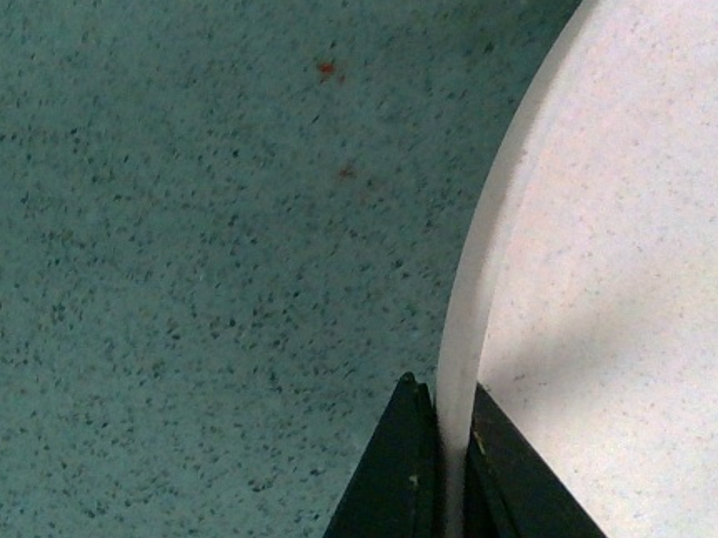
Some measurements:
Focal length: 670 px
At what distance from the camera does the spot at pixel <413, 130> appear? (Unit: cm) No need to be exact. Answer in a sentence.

The camera is separated from the spot at pixel <413, 130> by 26 cm.

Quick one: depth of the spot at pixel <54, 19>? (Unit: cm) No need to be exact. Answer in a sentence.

The spot at pixel <54, 19> lies at roughly 27 cm from the camera.

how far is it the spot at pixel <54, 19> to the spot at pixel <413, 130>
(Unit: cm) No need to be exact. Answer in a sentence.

The Euclidean distance from the spot at pixel <54, 19> to the spot at pixel <413, 130> measures 15 cm.

